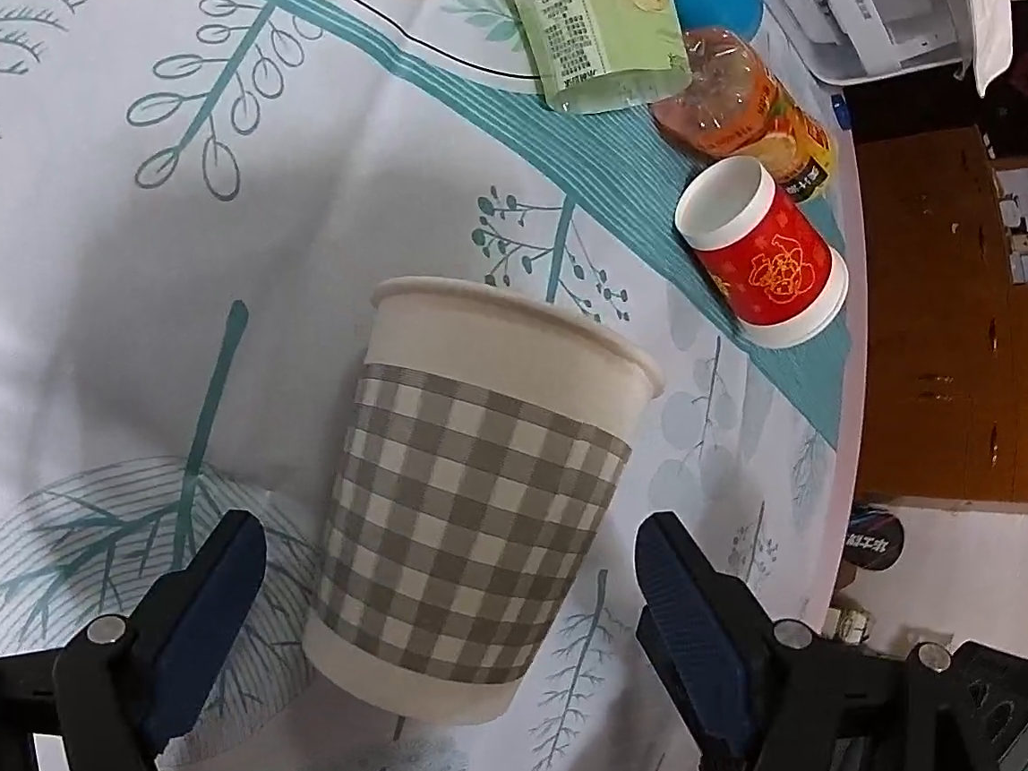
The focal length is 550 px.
> Would the checked paper cup at <499, 407> make it through a 0.1 m-wide passage? (yes/no)
yes
> Which of the checked paper cup at <499, 407> or the red paper cup at <783, 282> is the shorter distance from the camera? Answer in a sentence.
Pretty sure it's the checked paper cup.
> Tell me how far it is between the checked paper cup at <499, 407> and the red paper cup at <783, 282>. Answer in meters. Tell me briefly.
Close to 0.191 m.
